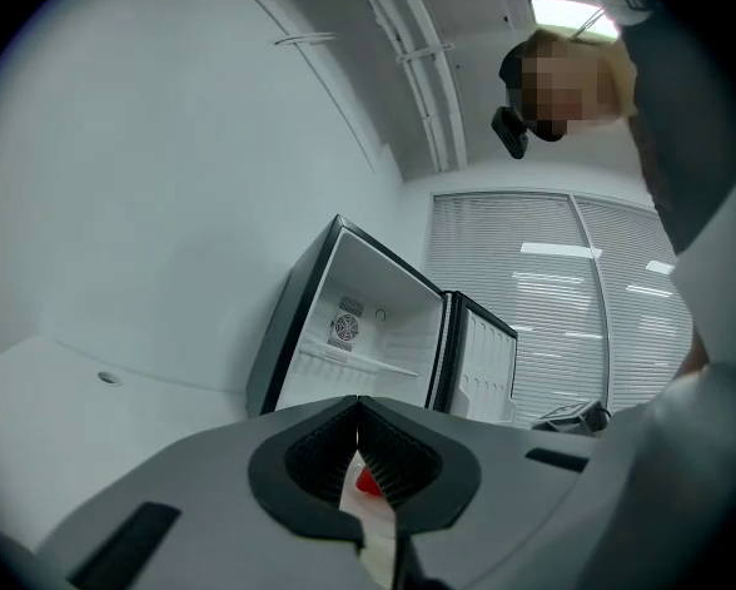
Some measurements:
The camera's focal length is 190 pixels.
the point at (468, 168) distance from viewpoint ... 1400 millimetres
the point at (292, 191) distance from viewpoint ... 640 millimetres
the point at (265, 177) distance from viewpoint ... 542 millimetres
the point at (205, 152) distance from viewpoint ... 355 millimetres
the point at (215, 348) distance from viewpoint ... 421 millimetres
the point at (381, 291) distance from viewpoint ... 605 millimetres
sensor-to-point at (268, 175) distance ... 548 millimetres
